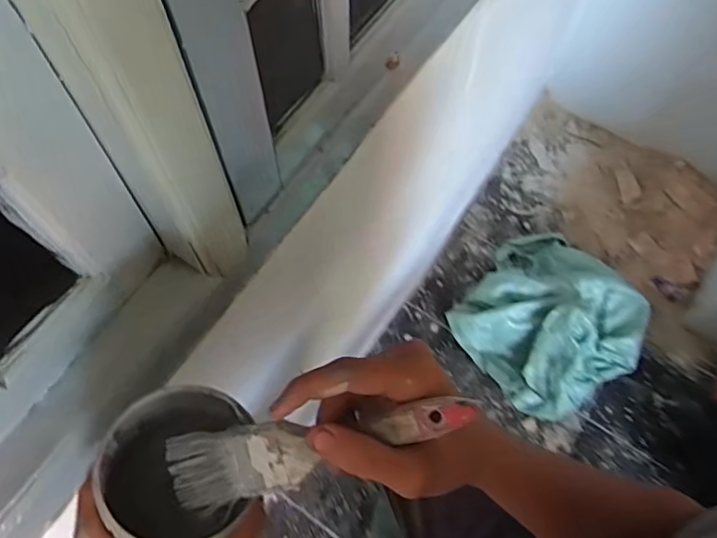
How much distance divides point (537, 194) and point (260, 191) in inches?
58.93

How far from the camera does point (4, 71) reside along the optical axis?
0.845 ft

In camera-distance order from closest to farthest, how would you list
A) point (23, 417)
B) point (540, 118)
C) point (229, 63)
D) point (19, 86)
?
1. point (19, 86)
2. point (229, 63)
3. point (23, 417)
4. point (540, 118)

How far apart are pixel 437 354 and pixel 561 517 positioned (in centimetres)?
120.5

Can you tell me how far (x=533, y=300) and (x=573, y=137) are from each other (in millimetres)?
743

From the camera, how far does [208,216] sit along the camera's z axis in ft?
1.371

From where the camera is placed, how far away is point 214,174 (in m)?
0.391

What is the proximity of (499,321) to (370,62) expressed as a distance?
1057 mm

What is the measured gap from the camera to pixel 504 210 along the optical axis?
1795 mm

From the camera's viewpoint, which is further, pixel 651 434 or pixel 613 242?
pixel 613 242

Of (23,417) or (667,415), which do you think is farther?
(667,415)

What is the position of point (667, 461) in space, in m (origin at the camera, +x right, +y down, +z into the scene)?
(0.831, 0.519, 1.491)

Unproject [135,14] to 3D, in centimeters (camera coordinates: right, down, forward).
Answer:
(-10.4, -11.8, 25.7)

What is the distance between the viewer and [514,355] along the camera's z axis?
4.855 ft

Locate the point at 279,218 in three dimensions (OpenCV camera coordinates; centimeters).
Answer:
(-7.7, -4.9, 54.1)

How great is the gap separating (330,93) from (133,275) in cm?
23.5

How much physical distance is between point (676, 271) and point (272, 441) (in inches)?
68.40

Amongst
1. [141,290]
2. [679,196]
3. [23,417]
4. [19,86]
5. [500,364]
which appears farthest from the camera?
[679,196]

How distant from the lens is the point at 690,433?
1485 mm

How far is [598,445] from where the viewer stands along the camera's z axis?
148.6 cm

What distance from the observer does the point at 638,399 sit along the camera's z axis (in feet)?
5.070

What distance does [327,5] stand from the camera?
43.0 centimetres

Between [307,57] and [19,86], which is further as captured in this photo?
[307,57]
